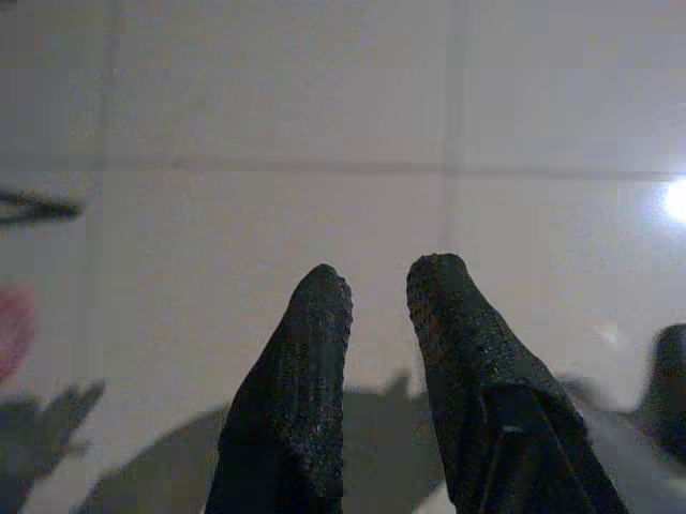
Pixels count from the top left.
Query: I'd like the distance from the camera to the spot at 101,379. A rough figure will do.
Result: 73 cm
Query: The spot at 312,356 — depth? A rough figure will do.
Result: 7 cm
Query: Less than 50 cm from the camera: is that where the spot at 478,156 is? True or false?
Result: False
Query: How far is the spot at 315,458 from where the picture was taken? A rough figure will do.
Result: 6 cm
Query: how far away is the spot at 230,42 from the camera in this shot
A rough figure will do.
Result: 84 cm
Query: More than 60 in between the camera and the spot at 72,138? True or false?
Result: False
